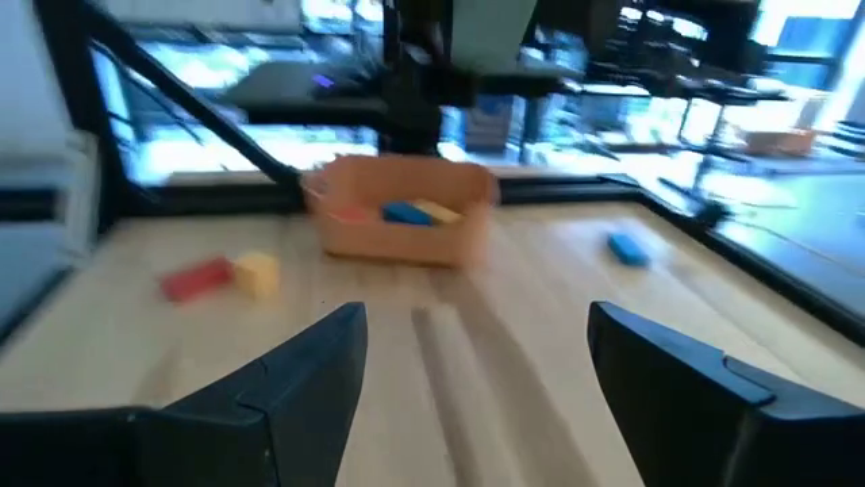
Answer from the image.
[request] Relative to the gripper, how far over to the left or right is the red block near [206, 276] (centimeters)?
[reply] 23.5 left
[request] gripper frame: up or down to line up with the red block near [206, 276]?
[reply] down
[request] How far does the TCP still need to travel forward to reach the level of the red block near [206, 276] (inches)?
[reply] 11.1
